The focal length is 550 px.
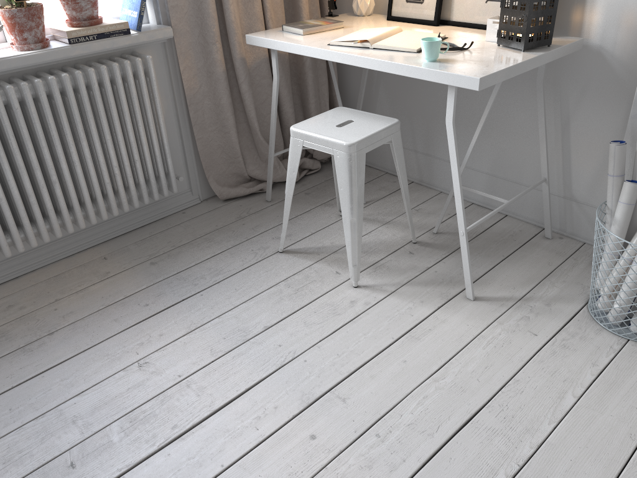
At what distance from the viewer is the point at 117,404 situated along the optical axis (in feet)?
5.23

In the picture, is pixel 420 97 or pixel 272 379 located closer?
pixel 272 379

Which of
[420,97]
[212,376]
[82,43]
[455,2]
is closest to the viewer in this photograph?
[212,376]

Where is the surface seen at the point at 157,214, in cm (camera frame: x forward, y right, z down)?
(256, -75, -10)

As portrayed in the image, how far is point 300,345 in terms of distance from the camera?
1.77 meters

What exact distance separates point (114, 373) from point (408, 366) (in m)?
0.90

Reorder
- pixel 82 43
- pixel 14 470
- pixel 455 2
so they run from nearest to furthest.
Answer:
pixel 14 470 → pixel 82 43 → pixel 455 2

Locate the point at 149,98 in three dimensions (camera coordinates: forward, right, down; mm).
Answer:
(2268, -694, -569)

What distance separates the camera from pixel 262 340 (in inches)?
71.0

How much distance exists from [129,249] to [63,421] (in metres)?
0.91

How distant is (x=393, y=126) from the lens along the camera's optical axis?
1970mm

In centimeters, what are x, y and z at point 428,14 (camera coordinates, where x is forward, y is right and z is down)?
(221, 44, -89)

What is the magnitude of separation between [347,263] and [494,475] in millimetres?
1003

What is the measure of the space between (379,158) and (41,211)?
1.62 metres

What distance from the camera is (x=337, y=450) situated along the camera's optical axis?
4.68 ft

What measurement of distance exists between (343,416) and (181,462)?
0.44 metres

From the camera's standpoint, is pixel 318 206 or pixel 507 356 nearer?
pixel 507 356

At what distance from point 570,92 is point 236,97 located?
1.40 metres

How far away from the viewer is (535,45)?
178cm

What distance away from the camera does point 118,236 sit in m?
2.44

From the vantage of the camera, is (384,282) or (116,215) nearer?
(384,282)

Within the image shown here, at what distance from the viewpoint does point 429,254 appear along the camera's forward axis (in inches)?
86.5

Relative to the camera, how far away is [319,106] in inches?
109
